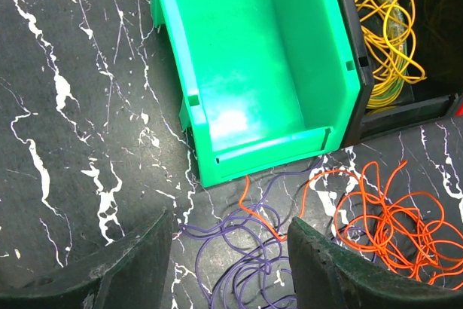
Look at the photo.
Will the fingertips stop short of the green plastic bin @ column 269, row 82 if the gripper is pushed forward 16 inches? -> Nope
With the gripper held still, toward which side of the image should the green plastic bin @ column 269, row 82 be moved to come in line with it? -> Left
